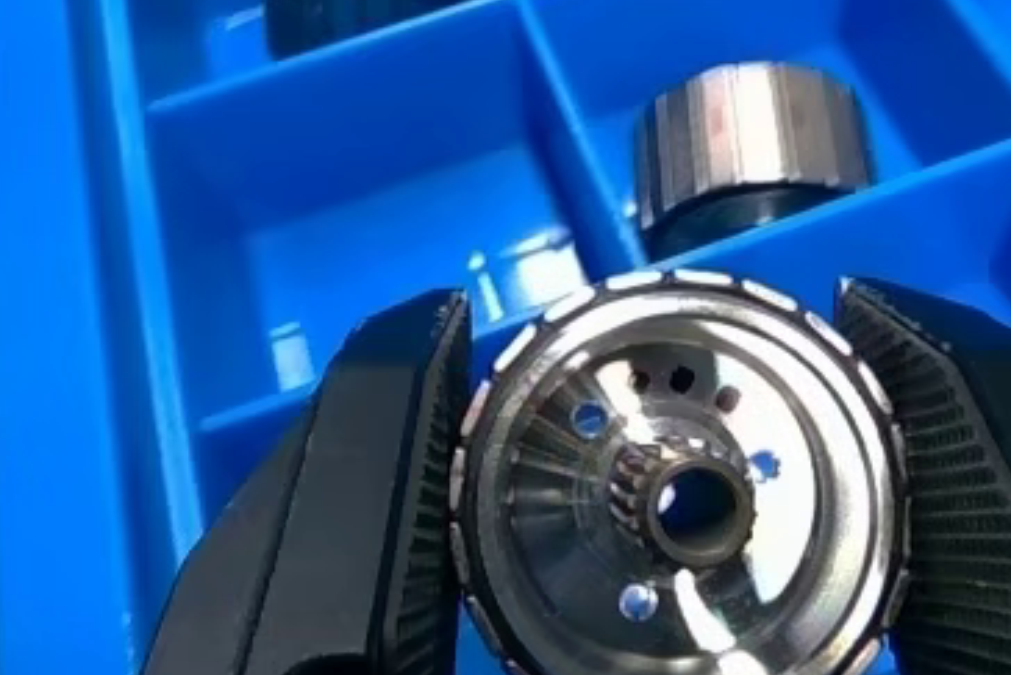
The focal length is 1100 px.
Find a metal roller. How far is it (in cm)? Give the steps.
Position in the image: (745, 145)
Edge pixels: (638, 180), (856, 105)
Apparent size = √((856 - 638)² + (180 - 105)²) = 231 px
Physical size ≈ 3.4 cm
Depth = focal length · physical size / apparent size = 1100 · 3.4 / 231 = 16.2 cm
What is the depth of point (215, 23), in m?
0.20
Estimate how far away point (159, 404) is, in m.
0.12
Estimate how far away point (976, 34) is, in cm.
15.4
